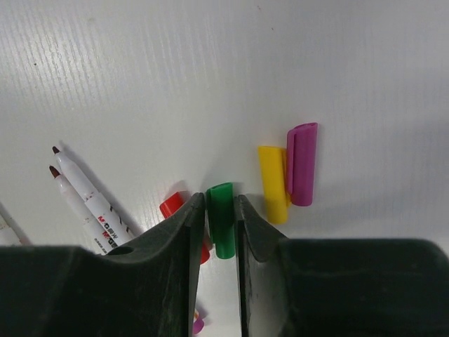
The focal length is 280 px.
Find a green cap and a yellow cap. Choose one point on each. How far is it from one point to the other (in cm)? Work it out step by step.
Green cap: pixel (222, 220), depth ≈ 14.4 cm
Yellow cap: pixel (271, 184), depth ≈ 13.9 cm
Gap across the image ≈ 3.1 cm
Depth gap = 14.4 - 13.9 = 0.5 cm
Straight-line distance = √(gap across the image² + depth gap²) = √(3.1² + 0.5²) = 3.1 cm
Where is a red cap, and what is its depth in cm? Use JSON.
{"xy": [172, 205], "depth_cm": 14.5}
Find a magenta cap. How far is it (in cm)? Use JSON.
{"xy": [302, 163], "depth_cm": 13.6}
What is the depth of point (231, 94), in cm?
13.8
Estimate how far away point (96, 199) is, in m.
0.148
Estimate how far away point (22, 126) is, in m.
0.146
